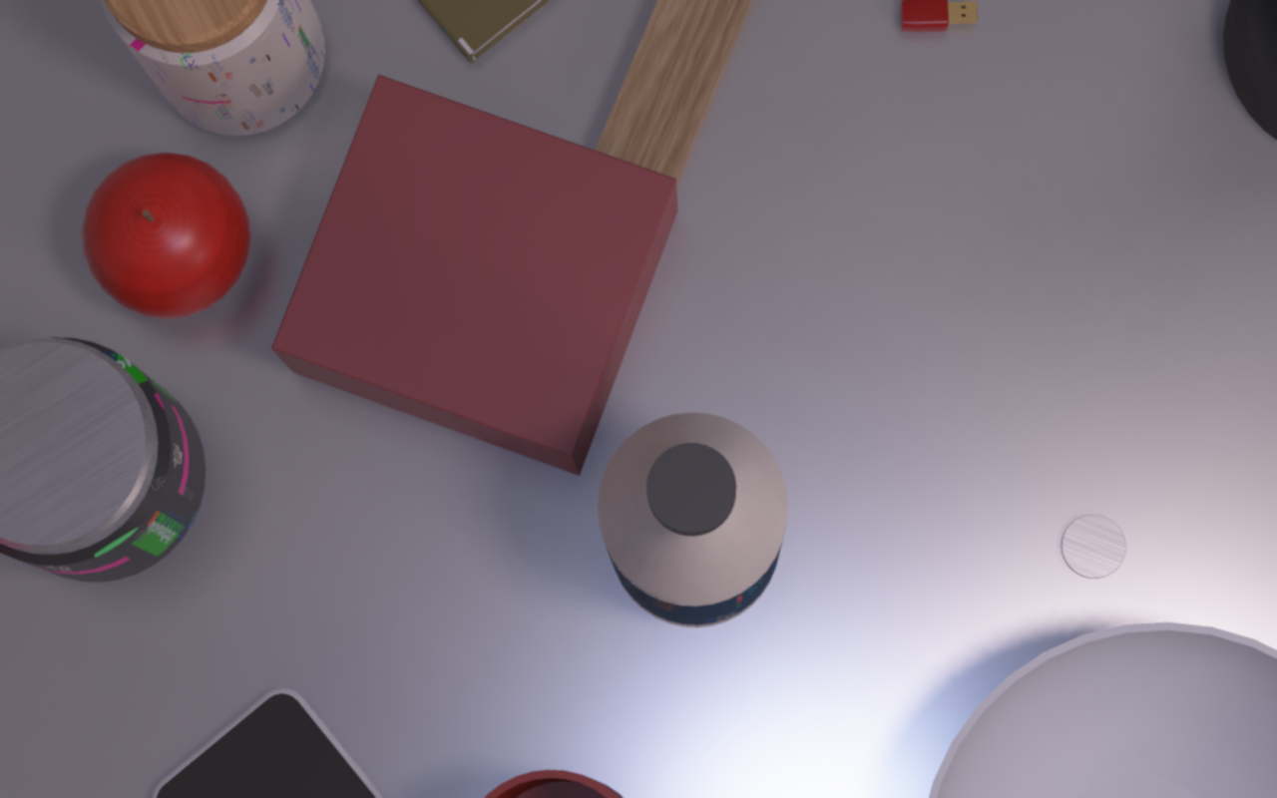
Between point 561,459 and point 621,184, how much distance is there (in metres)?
0.109

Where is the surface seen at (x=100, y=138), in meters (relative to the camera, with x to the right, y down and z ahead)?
(-0.220, -0.107, 1.122)

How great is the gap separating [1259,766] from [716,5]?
1.207ft

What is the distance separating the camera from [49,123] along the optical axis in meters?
1.123

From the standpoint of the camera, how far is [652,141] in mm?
1095

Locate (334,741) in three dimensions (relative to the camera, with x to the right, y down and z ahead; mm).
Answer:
(-119, 134, 1074)

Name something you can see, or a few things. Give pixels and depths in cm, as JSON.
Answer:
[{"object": "bottle", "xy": [693, 518], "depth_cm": 90.7}, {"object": "plug", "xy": [936, 15], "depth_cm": 110.9}]

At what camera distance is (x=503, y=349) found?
3.429ft

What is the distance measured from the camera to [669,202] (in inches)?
41.88

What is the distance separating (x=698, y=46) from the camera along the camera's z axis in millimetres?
1101

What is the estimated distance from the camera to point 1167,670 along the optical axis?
1.042m

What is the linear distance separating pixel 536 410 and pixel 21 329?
0.737 ft

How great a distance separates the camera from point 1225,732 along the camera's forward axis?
41.56 inches

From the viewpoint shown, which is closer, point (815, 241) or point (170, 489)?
point (170, 489)

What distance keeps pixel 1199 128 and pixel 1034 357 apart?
117mm

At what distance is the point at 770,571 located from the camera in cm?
101.3

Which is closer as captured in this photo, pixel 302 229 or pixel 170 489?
pixel 170 489
